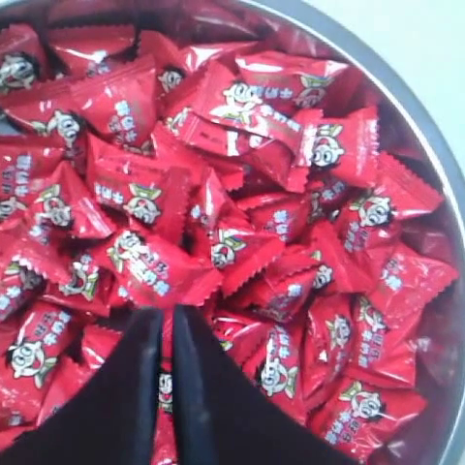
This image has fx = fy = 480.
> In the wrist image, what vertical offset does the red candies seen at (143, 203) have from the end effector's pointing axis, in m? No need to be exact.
0.02 m up
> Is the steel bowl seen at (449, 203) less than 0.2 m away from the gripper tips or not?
Yes
